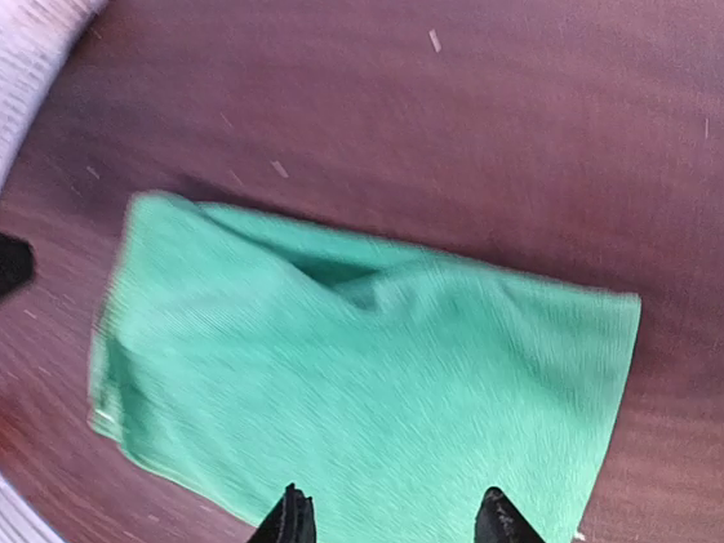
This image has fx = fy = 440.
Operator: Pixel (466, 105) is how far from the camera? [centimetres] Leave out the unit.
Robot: 20.7
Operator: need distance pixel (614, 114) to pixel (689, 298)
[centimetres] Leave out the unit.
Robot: 9.9
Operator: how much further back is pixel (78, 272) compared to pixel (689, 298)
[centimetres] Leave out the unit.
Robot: 9.9
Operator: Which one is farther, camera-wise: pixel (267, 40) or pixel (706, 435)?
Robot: pixel (267, 40)
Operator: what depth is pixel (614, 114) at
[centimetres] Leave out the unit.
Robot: 18.6
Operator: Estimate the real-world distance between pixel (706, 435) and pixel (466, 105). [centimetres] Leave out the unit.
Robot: 20.7
